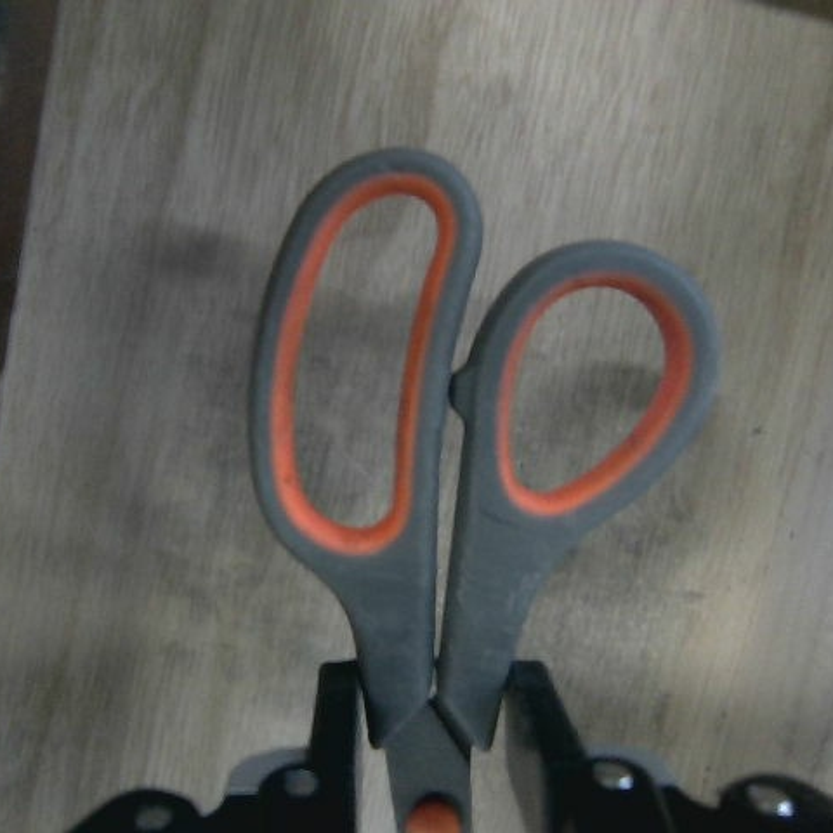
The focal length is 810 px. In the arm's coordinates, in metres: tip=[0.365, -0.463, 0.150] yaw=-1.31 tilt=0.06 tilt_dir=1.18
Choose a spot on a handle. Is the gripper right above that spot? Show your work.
Handle: at (379, 564)
Where the gripper would land: (433, 709)
Offset right in the picture ≈ -0.009 m
Offset up in the picture ≈ 0.036 m
Picture right, in the arm's axes = (cos(yaw), sin(yaw)) = (cos(-1.31), sin(-1.31)) = (0.258, -0.966)
Picture up, in the arm's axes = (-sin(yaw), cos(yaw)) = (0.966, 0.258)
Move = offset right × picture right + offset up × picture up = -0.009 × (0.258, -0.966) + 0.036 × (0.966, 0.258) = (0.032, 0.018) m
Target = tip + move = (0.365, -0.463) + (0.032, 0.018) = (0.397, -0.445) m
Distance to move = √(0.032² + 0.018²) = 0.037 m
Lined up (within 0.02 m)? 0.037 ≥ 0.02, so no
